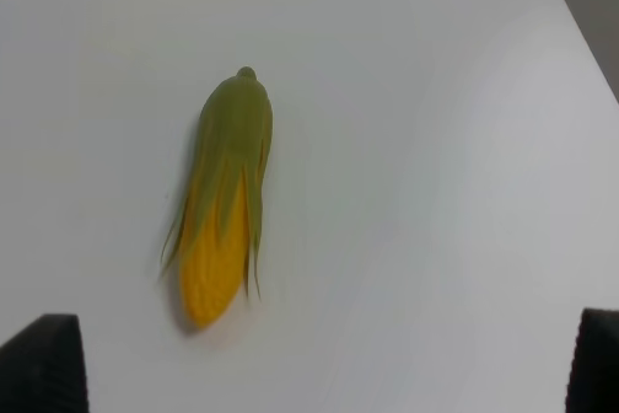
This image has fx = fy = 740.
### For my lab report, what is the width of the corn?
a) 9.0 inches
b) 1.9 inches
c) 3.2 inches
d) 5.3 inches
b

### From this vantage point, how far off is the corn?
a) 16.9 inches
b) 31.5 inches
a

